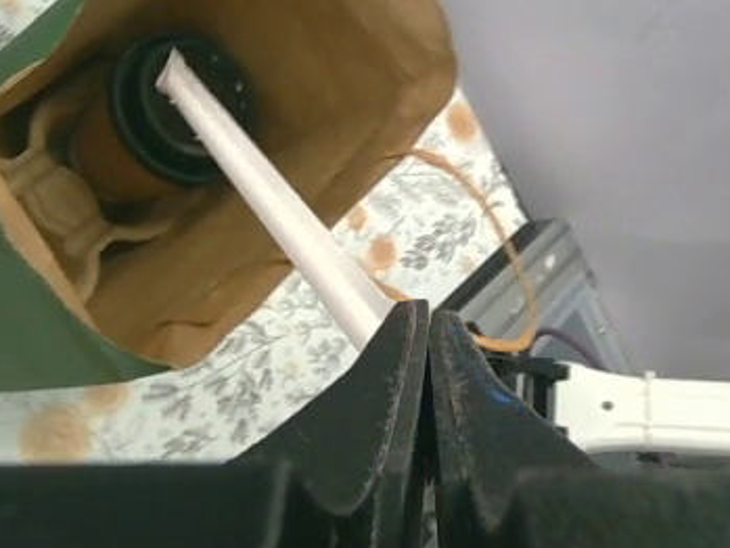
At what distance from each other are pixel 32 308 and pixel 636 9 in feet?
1.911

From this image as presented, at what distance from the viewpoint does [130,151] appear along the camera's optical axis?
44.6 centimetres

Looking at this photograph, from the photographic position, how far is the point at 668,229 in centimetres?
79.0

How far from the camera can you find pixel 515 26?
2.550 feet

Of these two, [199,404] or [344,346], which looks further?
[344,346]

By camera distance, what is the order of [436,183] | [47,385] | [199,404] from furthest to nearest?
[436,183], [199,404], [47,385]

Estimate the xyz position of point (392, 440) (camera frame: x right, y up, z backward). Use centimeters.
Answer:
(0.3, -1.7, -8.6)

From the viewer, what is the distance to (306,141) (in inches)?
18.69

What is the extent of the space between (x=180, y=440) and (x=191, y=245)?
0.545ft

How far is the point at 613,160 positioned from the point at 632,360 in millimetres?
243

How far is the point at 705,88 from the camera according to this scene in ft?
2.276

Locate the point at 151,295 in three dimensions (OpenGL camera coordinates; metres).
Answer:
(-0.105, -0.010, -0.419)

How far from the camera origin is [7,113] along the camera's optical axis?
1.586ft

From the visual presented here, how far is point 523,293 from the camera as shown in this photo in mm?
808

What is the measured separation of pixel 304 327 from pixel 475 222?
229 mm

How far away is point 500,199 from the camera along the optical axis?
81.4cm

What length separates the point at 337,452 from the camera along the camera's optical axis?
3.24 inches

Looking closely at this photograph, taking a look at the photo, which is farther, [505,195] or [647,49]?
[505,195]

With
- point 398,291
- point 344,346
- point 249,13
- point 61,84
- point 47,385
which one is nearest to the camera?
point 47,385

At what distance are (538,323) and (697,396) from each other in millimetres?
274

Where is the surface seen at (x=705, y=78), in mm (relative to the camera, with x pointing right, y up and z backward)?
(300, 172, -689)

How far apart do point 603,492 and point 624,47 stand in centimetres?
75.7

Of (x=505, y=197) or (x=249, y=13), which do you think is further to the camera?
(x=505, y=197)
